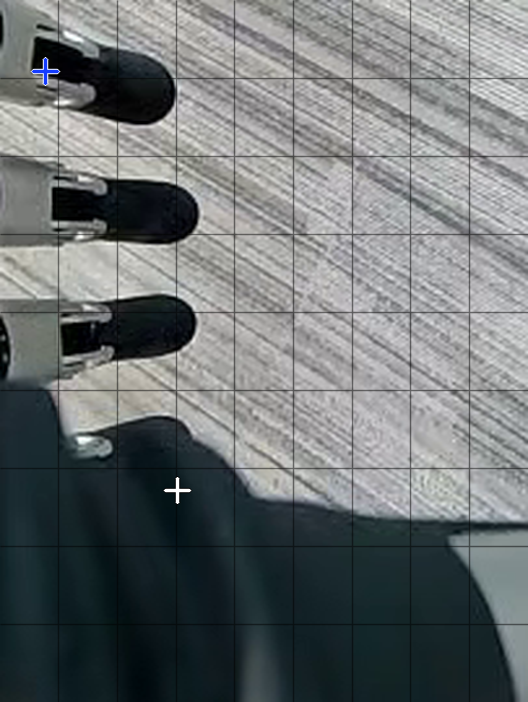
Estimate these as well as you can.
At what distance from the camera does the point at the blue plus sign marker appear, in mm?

152 mm or so.

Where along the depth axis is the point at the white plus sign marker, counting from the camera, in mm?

Close to 76 mm.

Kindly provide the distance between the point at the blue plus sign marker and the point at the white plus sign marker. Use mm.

I'd say 104 mm.

